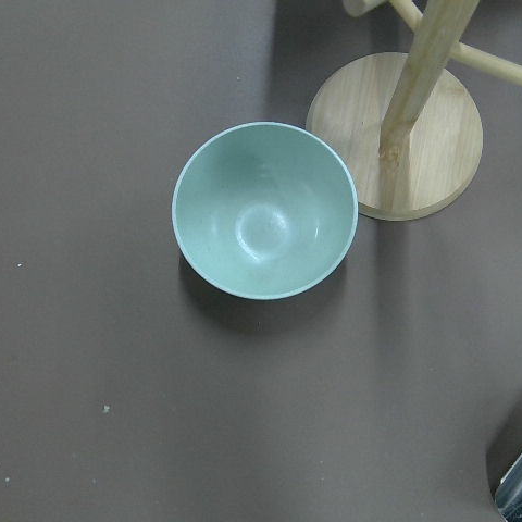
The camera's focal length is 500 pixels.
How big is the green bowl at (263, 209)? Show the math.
Actual span ≈ 13.4 cm
Opposite edges: (172, 210), (357, 210)
Span in the image = 357 − 172 = 185 px
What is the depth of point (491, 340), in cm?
40.1
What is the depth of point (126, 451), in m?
0.383
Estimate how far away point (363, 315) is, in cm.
40.4
